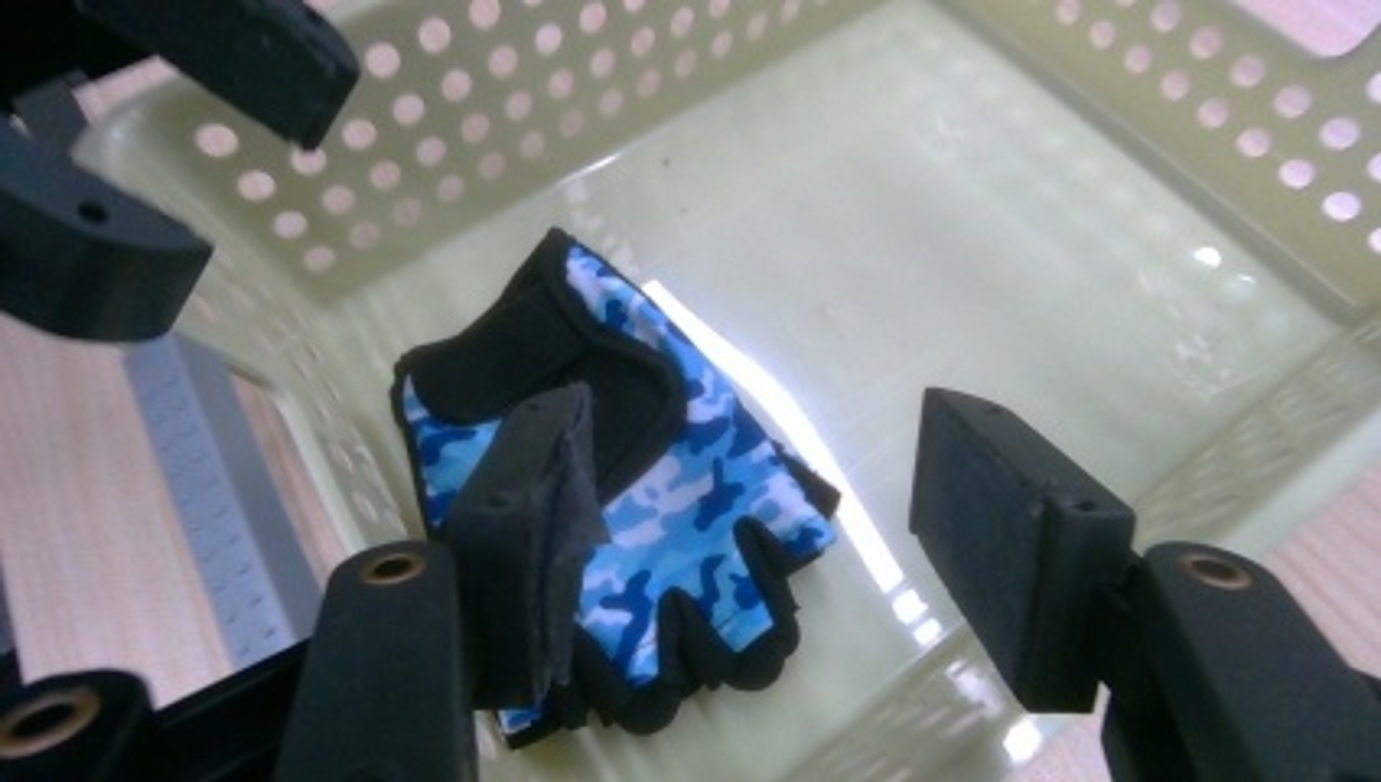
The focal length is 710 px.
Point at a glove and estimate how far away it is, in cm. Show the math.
Location: (718, 506)
Endpoints: (538, 251), (696, 689)
Apparent size = √((696 - 538)² + (689 - 251)²) = 466 px
Physical size ≈ 11.8 cm
Depth = focal length · physical size / apparent size = 710 · 11.8 / 466 = 18.0 cm
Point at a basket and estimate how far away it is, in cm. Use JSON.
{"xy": [1017, 203], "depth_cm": 23.4}
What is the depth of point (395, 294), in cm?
23.2
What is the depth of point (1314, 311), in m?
0.212
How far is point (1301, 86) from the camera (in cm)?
19.7
